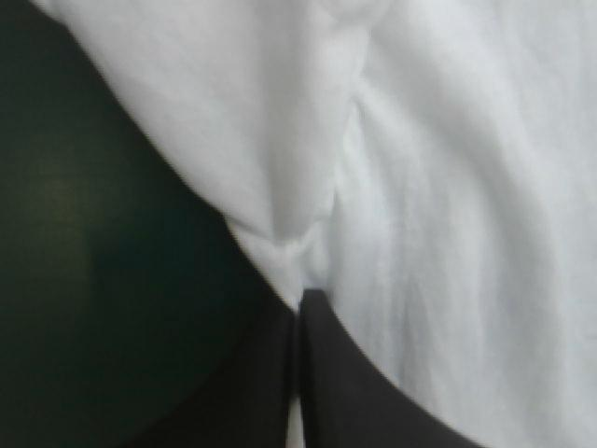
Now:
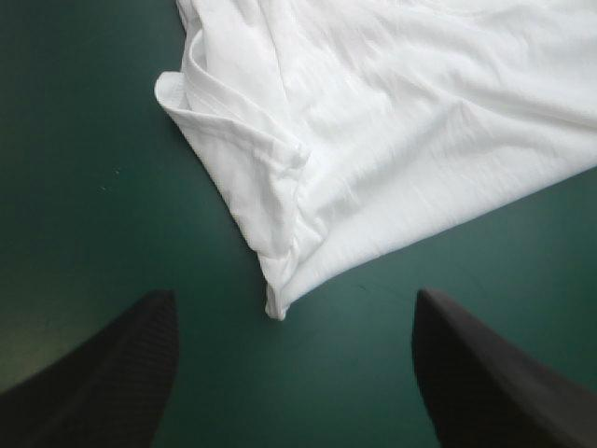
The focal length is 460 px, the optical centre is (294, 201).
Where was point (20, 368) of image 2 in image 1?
out of view
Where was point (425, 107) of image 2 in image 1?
out of view
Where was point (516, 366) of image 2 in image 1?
on the gripper
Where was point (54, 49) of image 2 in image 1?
out of view
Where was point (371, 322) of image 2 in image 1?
out of view
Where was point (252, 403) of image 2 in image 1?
out of view
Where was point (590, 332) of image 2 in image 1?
out of view
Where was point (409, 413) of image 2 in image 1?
out of view
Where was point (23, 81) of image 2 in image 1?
out of view
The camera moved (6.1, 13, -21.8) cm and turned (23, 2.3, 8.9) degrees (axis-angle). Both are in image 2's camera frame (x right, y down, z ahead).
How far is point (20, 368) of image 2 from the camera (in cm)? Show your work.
Same point in image 1: out of view, so can't triangulate
Estimated depth ≈ 28.1 cm
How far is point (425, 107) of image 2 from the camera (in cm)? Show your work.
Same point in image 1: out of view, so can't triangulate
Estimated depth ≈ 32.6 cm
